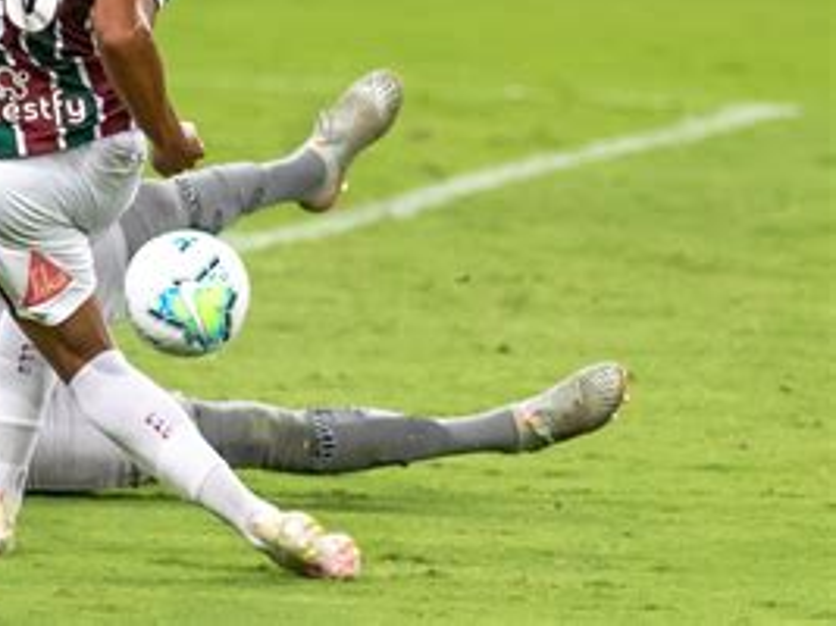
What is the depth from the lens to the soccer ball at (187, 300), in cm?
1853.1
